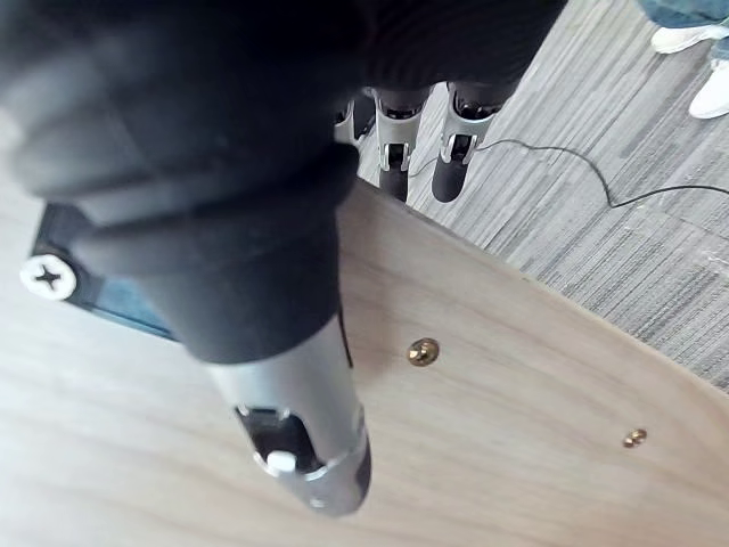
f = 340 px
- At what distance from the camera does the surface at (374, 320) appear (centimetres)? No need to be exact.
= 11
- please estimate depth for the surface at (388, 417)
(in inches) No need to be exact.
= 5
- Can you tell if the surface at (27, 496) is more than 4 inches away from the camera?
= Yes
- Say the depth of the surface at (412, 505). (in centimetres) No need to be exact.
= 16
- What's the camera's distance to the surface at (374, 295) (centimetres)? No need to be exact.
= 11
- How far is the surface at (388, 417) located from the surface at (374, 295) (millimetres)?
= 55
